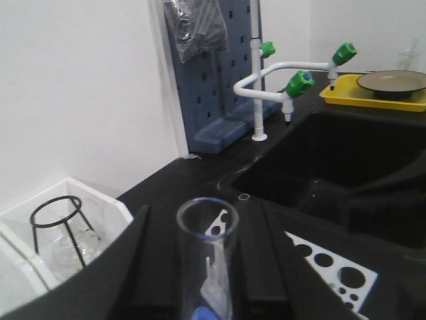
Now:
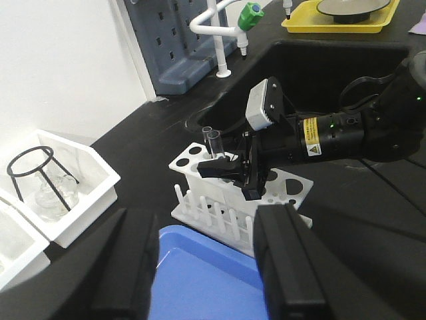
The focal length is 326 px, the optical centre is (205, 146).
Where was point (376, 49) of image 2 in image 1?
[422, 128]
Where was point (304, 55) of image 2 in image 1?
[343, 127]
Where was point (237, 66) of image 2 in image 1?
[273, 131]
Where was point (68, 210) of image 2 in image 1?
hidden
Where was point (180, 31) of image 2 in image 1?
[220, 92]
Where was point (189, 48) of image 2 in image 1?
[226, 109]
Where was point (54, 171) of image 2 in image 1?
[77, 225]
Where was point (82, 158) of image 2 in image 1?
[109, 212]
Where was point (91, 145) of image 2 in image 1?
[117, 198]
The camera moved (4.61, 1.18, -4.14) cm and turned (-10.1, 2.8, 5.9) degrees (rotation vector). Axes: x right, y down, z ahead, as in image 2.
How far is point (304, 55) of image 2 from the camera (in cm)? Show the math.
Match in image 1: (343, 127)
Lens distortion: small
With the camera's turn undone = (343, 127) rotated by (10.1, -2.8, -5.9) degrees = (323, 56)
Parallax in x = 323 − 304 = 19 px
Pixels from centre = 323 − 205 = 118 px
Depth = (focal length × move right − pixels from centre × move ahead) ÷ parallax = (326 × 4.61 − 118 × (-4.14)) ÷ 19 = (1502.86 − (-488.52)) ÷ 19 = 1991.38 ÷ 19 = 104.8 cm
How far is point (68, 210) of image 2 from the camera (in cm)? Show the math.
Match in image 1: hidden, so can't triangulate
Depth by eye ≈ 60.5 cm
